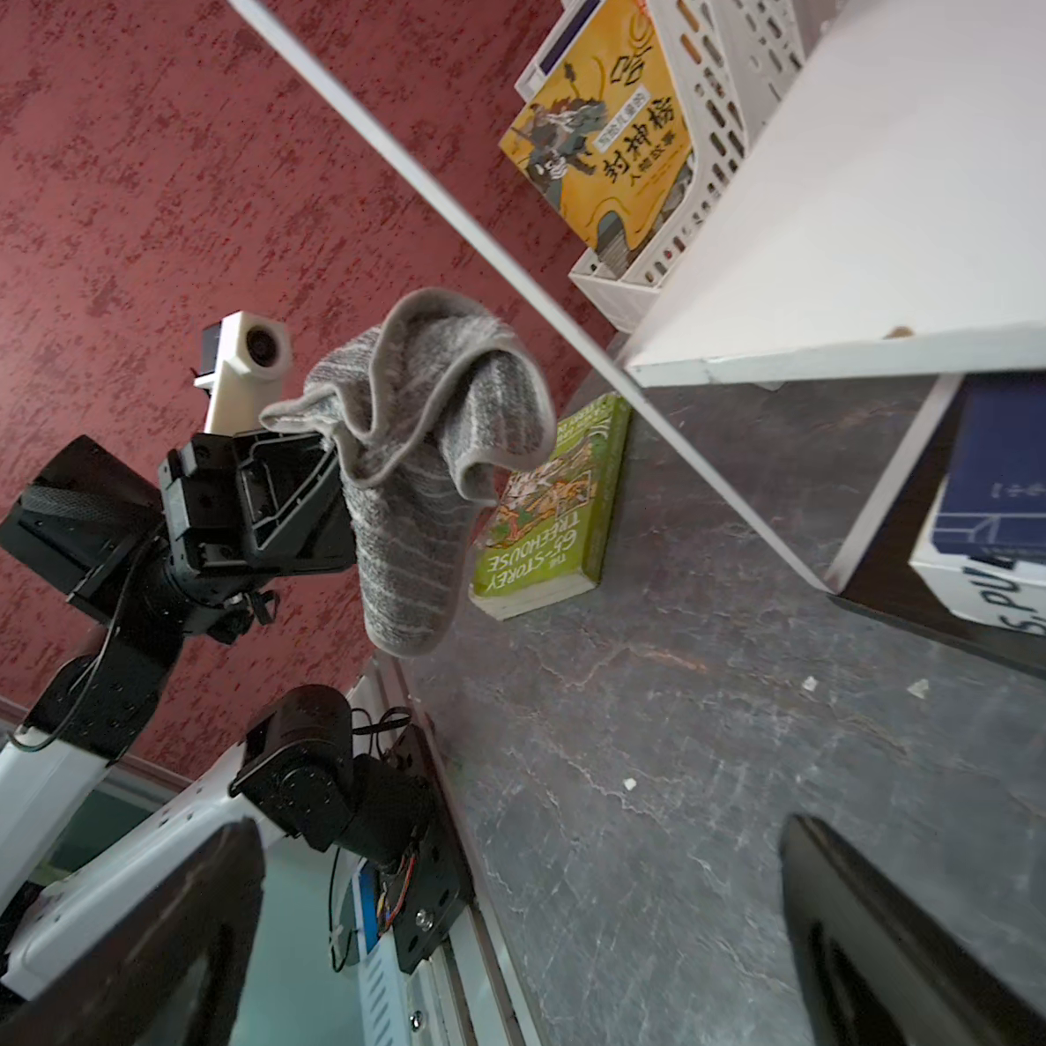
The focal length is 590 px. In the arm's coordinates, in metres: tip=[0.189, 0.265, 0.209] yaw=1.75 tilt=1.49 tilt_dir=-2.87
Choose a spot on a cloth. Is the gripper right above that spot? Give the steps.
Cloth: at (430, 402)
Spot straight below the gripper: below the image
Offset right in the image ≈ -0.032 m
Offset up in the image ≈ 0.192 m
Image right, in the arm's axes = (cos(yaw), sin(yaw)) = (cos(1.75), sin(1.75)) = (-0.178, 0.984)
Image up, in the arm's axes = (-sin(yaw), cos(yaw)) = (-0.984, -0.178)
Move = offset right × image right + offset up × image up = -0.032 × (-0.178, 0.984) + 0.192 × (-0.984, -0.178) = (-0.183, -0.066) m
Target = tip + move = (0.189, 0.265) + (-0.183, -0.066) = (0.006, 0.199) m
Distance to move = √((-0.183)² + (-0.066)²) = 0.195 m
Lined up (within 0.02 m)? 0.195 ≥ 0.02, so no
